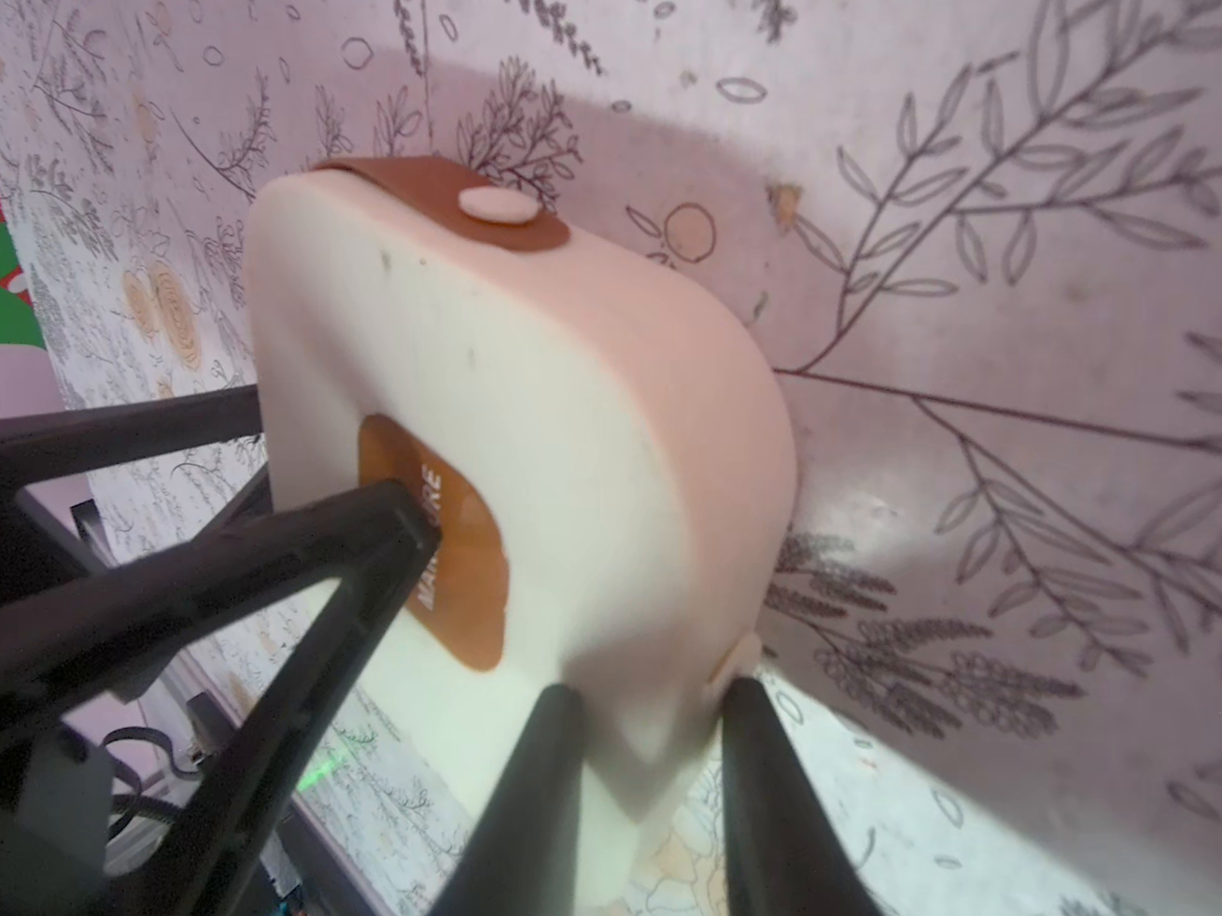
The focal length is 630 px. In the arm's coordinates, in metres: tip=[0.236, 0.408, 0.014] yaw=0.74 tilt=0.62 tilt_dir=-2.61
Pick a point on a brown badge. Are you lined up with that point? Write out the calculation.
Brown badge: pixel (451, 580)
Going straight down, the gripper lands at: (653, 726)
Error right in the image ~ -0.035 m
Error up in the image ~ 0.015 m
Image right, in the arm's axes = (cos(yaw), sin(yaw)) = (cos(0.74), sin(0.74)) = (0.738, 0.674)
Image up, in the arm's axes = (-sin(yaw), cos(yaw)) = (-0.674, 0.738)
Move = error right * image right + error up * image up = -0.035 * (0.738, 0.674) + 0.015 * (-0.674, 0.738) = (-0.036, -0.013) m
Goal = tip + move = (0.236, 0.408) + (-0.036, -0.013) = (0.200, 0.395) m
Length of the move = sqrt((-0.036)**2 + (-0.013)**2) = 0.038 m
Lined up (within 0.02 m)? 0.038 >= 0.02, so no
